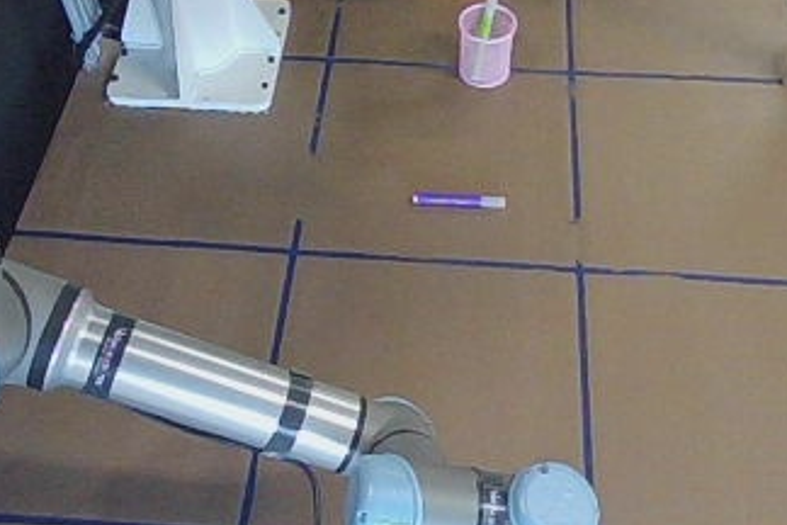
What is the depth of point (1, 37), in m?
1.390
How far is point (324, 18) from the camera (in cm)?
154.8
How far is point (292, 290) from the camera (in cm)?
122.0
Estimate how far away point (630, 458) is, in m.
1.077
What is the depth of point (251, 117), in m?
1.403
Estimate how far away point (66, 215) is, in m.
1.293
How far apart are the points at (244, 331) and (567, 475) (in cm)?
58.7
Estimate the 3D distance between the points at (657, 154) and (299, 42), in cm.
61.6
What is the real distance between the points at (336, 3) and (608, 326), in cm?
77.2
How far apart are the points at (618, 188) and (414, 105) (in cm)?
34.8
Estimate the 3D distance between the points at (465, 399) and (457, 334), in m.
0.098
